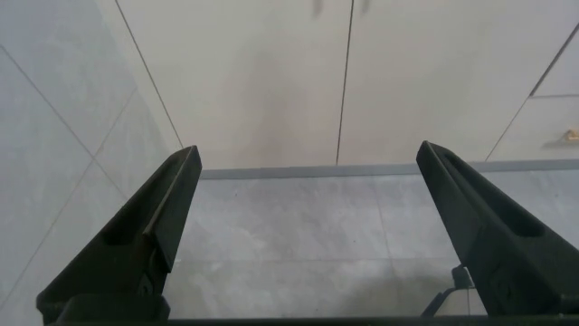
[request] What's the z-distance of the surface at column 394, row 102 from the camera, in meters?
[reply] Approximately 0.653 m.
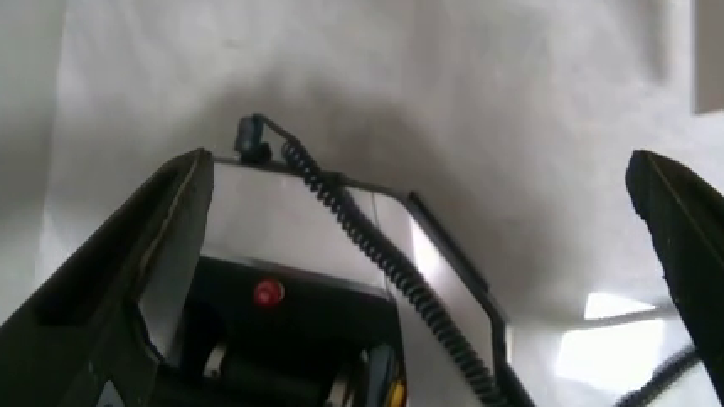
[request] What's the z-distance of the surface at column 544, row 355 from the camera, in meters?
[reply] Approximately 0.747 m.
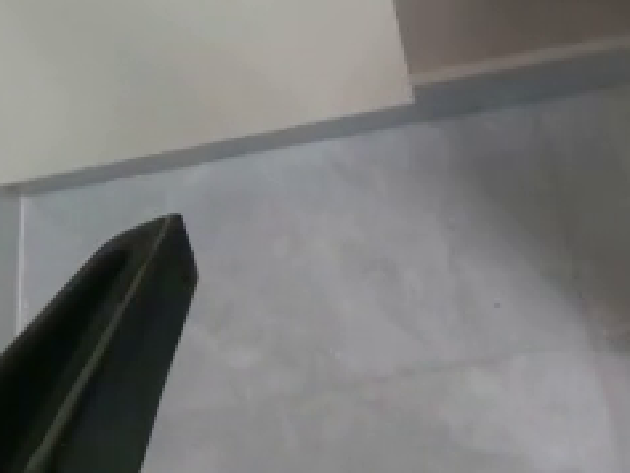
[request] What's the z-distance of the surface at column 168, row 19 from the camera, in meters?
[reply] Approximately 0.672 m.
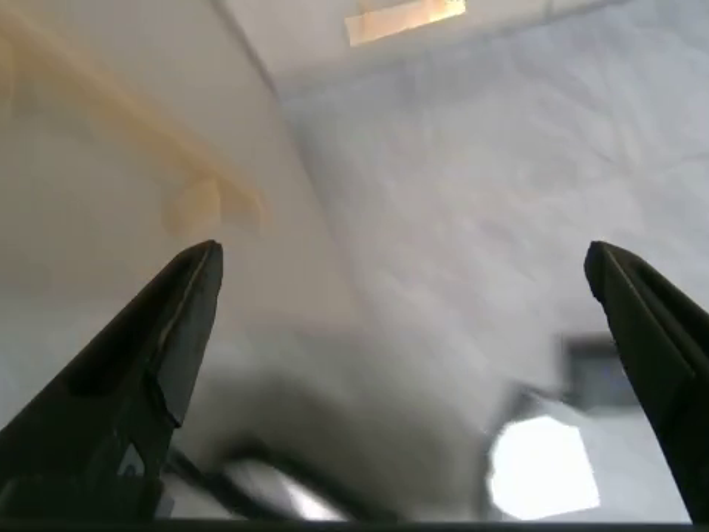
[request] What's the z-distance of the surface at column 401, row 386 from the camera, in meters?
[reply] Approximately 0.773 m.
